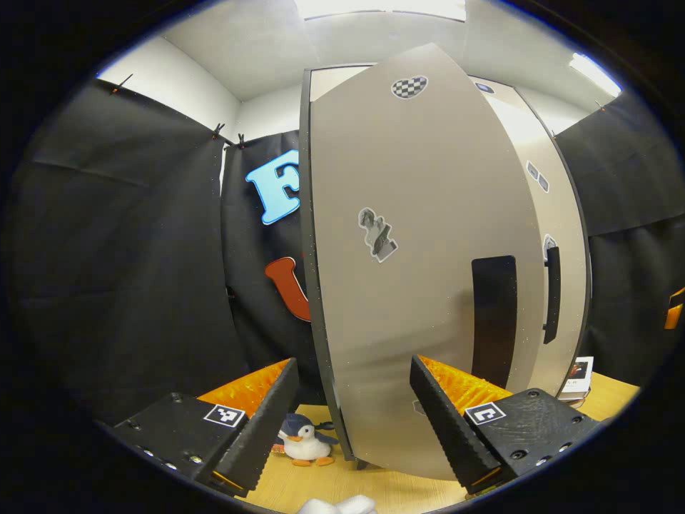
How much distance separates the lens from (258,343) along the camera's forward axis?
2.826ft

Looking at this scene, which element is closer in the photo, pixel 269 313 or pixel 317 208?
pixel 317 208

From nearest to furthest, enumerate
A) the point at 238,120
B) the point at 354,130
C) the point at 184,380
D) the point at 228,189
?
the point at 354,130, the point at 184,380, the point at 228,189, the point at 238,120

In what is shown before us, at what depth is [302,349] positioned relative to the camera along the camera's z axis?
873 mm

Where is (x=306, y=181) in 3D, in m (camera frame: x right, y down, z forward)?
(-0.051, -0.116, 0.299)

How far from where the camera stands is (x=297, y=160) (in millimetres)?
883

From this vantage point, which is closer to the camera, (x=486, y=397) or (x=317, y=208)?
(x=486, y=397)

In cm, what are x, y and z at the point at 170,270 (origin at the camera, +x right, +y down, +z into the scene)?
(-54.1, 4.5, 57.6)

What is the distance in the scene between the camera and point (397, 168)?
233mm

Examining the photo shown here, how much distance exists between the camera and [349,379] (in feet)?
0.889

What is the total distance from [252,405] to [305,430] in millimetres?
510

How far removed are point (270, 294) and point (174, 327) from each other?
1.353 feet

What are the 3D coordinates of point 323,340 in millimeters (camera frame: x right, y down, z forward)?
(-27, 125, 287)

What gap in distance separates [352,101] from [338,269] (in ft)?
0.902

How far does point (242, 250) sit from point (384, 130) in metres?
0.784

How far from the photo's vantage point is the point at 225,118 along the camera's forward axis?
3.636 ft

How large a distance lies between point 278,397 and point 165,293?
2.216ft

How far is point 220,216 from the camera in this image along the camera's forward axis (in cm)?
85.5

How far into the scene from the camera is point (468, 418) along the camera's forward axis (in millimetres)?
57

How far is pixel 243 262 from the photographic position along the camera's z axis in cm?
86.4

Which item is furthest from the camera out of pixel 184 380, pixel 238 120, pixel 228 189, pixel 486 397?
pixel 238 120

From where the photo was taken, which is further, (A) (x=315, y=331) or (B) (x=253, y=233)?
(B) (x=253, y=233)

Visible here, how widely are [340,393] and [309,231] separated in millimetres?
263
